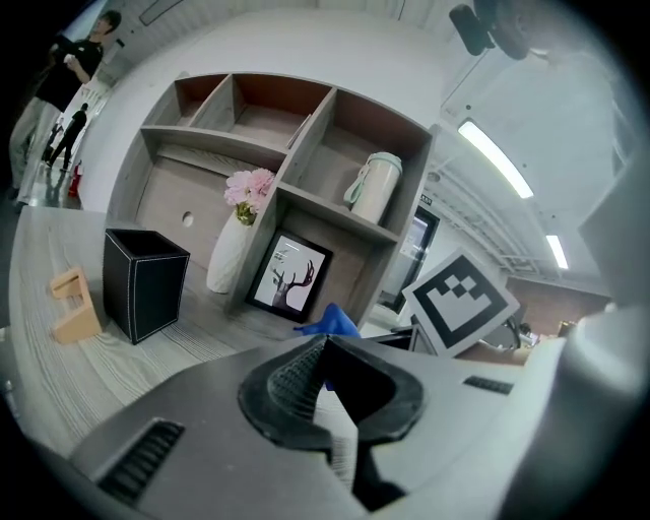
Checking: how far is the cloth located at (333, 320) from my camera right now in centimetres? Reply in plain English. Around 23.3 cm.
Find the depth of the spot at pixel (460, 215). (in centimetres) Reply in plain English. I'd say 263.1 cm.
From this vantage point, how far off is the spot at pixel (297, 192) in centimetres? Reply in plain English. 25.3 cm from the camera.
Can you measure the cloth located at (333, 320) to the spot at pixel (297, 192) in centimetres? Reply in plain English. They're about 22.5 cm apart.
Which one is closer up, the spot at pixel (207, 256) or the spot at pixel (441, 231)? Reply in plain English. The spot at pixel (207, 256) is in front.
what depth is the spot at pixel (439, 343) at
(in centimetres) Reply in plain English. The camera is 8.2 cm from the spot at pixel (439, 343).
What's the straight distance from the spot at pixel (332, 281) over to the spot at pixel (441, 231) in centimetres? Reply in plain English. They're about 373.8 cm apart.
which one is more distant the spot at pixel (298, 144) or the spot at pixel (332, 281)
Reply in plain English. The spot at pixel (332, 281) is further away.
